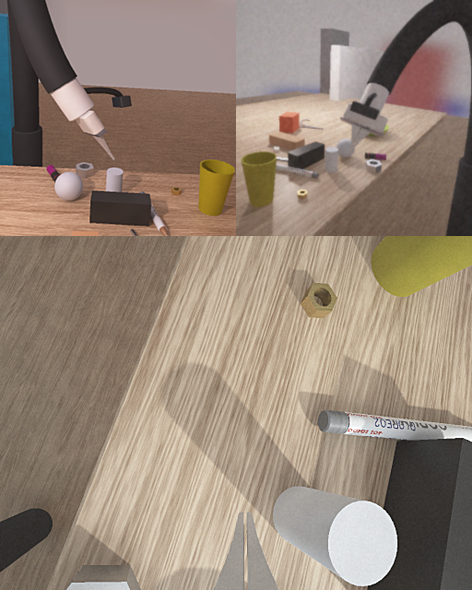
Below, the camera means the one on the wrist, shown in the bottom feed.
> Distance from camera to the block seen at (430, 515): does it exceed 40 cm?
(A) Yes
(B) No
B
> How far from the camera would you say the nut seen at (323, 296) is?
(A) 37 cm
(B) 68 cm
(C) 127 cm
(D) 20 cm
D
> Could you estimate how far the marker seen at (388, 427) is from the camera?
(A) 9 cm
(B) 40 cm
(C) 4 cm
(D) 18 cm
D
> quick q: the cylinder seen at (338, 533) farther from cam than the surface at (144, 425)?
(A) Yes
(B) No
B
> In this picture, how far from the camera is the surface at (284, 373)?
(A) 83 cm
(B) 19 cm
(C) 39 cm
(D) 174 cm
B
